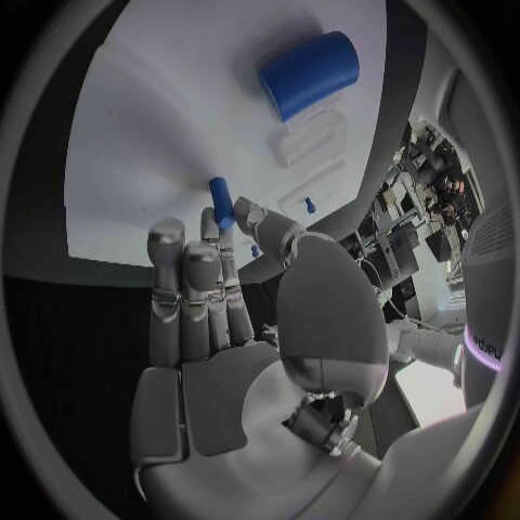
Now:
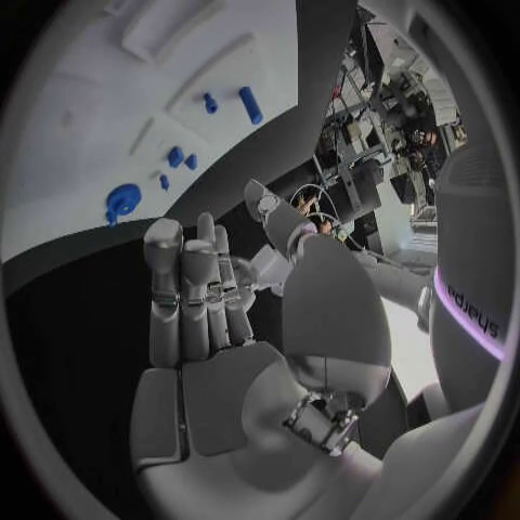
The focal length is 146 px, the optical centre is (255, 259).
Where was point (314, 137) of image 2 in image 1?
[362, 215]
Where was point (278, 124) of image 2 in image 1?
[339, 211]
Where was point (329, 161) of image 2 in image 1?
[368, 230]
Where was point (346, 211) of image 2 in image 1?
[384, 278]
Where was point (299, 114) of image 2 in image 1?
[355, 203]
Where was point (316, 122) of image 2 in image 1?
[366, 204]
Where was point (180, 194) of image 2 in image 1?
[252, 259]
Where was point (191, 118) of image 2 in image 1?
[289, 209]
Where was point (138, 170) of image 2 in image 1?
[236, 237]
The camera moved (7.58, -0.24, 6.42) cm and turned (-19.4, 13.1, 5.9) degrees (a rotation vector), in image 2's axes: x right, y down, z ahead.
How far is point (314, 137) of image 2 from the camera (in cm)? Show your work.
Match in image 1: (362, 215)
Lens distortion: too large to triangulate
Depth by eye ≈ 38.3 cm
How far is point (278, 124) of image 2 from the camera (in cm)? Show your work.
Match in image 1: (339, 211)
Lens distortion: too large to triangulate
Depth by eye ≈ 25.5 cm
